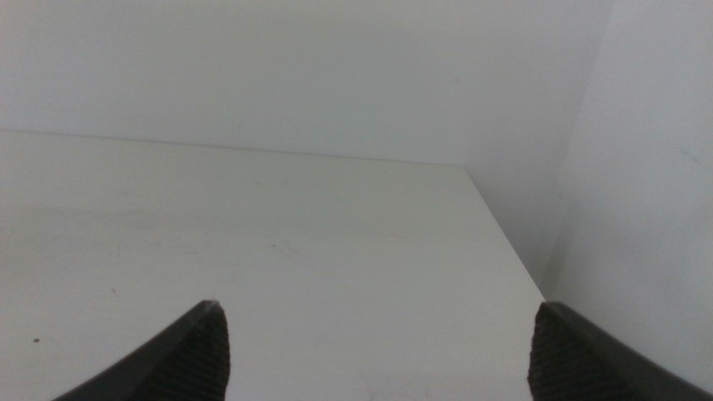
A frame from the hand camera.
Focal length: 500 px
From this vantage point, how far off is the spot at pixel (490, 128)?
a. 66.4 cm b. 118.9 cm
a.

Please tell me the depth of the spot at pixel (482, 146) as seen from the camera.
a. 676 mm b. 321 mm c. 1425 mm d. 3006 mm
a.

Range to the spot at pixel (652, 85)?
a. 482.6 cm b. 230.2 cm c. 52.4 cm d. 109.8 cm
c.

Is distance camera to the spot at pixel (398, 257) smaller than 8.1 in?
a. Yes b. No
b.

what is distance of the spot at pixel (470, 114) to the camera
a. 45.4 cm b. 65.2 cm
b.

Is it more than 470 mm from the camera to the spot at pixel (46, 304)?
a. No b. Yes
a.

